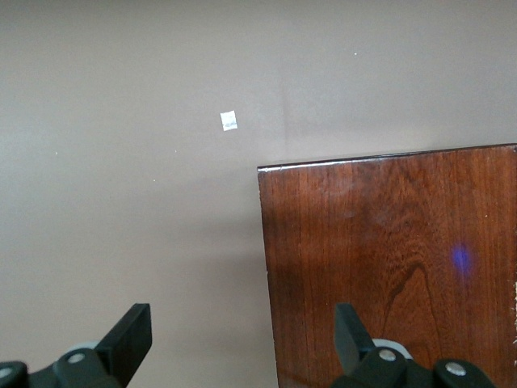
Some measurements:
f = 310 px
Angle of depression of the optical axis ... 82 degrees
